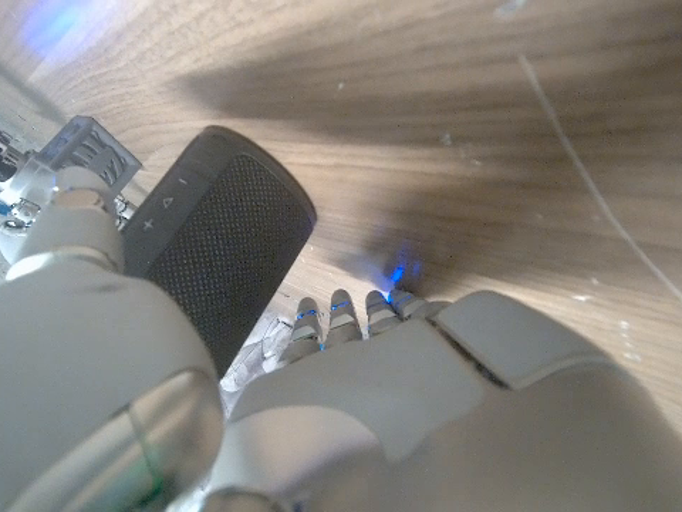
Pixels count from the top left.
Q1. Which is farther away in this picture, the surface at 466,174 or the surface at 397,253?
A1. surface at 397,253

Q2. Looking from the camera, how much further away is the surface at 77,142 than the surface at 313,215, in centimetres? Round it. Number only.
A2. 10

Q3. The surface at 417,77 is how far from the camera, in centimetres? Round it. Number only.
A3. 8

Q4. Estimate the distance between the camera and the surface at 672,272. (Unit: centimetres) Round it. Number only.
A4. 9

Q5. How far is the surface at 560,198 from where the picture was taken, in centimetres? Round it. Number only.
A5. 9

Q6. How far off is the surface at 397,253 from the surface at 560,198, in centimetres? Round it. Number only.
A6. 9

